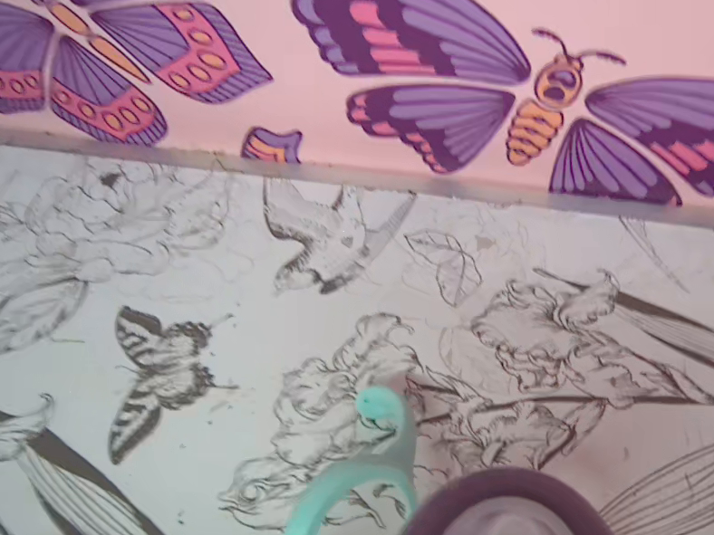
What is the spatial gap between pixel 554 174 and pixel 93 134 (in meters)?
0.371

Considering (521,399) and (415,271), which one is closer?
(521,399)

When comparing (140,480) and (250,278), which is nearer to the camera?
(140,480)

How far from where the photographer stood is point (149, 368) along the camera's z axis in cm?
39.2

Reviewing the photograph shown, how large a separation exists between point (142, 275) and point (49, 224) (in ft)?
0.287

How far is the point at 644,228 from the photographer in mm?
393

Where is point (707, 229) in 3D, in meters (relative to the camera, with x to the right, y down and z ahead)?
(0.245, -0.026, 0.384)

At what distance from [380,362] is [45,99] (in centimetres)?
34.9

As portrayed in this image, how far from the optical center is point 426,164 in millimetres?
472

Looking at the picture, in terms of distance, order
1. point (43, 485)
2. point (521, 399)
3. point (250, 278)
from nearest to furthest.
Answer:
point (521, 399) → point (43, 485) → point (250, 278)

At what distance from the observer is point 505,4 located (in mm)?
365

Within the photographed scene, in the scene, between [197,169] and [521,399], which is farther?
[197,169]

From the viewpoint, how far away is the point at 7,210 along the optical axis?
492mm

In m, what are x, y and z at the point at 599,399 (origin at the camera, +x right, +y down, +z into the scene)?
(0.139, 0.070, 0.326)

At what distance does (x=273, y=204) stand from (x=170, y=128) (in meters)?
0.120

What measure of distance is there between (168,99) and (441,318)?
26.8 cm

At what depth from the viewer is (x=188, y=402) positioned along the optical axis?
374 millimetres

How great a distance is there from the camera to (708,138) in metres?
0.379

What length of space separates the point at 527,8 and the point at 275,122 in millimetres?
210

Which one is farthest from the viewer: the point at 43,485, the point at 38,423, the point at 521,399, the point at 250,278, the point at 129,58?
the point at 129,58

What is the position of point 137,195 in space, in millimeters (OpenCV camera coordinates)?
(-147, -48, 484)

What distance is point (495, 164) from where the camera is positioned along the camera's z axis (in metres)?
0.452

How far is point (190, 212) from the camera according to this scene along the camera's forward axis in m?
0.466
